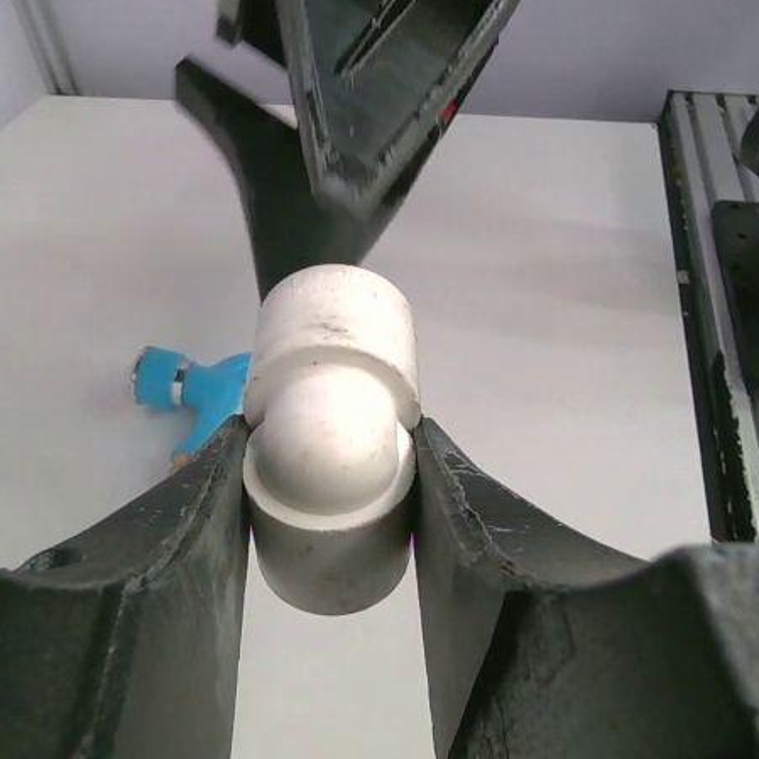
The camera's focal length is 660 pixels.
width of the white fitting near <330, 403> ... 3.0 cm
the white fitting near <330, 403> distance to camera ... 11.7 cm
